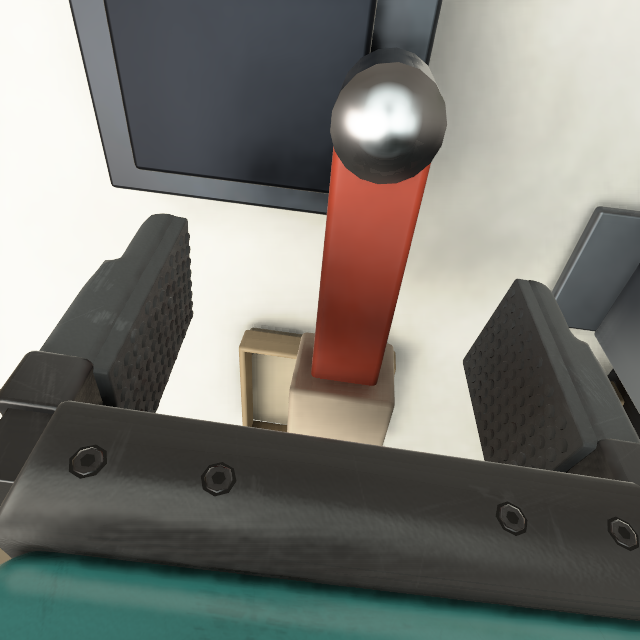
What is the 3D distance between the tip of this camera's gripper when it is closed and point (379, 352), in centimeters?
2.0

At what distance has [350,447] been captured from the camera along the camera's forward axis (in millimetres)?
67

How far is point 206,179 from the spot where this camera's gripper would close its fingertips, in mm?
72

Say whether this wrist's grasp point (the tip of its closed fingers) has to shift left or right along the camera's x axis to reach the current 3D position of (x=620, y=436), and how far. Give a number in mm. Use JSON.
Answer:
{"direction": "right", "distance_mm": 53}

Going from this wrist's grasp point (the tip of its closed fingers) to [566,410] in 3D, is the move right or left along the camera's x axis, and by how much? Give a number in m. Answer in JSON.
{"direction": "right", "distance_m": 0.045}

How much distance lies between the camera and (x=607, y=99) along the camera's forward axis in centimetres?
16.7

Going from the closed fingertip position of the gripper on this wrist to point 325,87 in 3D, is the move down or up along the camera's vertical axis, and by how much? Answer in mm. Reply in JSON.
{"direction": "up", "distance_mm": 60}

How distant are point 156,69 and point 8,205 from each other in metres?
0.16

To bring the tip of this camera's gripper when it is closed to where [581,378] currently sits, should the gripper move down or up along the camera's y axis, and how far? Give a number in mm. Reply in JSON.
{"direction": "down", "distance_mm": 20}

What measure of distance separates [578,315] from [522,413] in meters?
0.14

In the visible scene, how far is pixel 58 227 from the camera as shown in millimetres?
234

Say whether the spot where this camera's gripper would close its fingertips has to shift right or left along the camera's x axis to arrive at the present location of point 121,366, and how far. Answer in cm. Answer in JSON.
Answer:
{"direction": "left", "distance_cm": 4.4}

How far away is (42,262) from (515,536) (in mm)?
274

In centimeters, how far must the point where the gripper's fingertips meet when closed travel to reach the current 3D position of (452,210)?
10.0

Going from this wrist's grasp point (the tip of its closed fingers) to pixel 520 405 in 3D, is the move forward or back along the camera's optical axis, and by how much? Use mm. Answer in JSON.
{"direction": "back", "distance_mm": 23}

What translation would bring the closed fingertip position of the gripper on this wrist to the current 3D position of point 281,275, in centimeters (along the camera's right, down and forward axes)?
(-2.8, -1.8, 10.5)

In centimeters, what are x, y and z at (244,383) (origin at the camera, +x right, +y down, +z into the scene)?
(-4.6, 3.9, 26.3)

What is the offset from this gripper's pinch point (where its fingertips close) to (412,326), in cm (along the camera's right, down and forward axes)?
(4.6, 1.0, 11.7)

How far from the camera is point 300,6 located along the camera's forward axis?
0.368 ft

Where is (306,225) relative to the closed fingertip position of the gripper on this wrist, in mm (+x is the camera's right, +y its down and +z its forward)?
(-14, -40, 84)
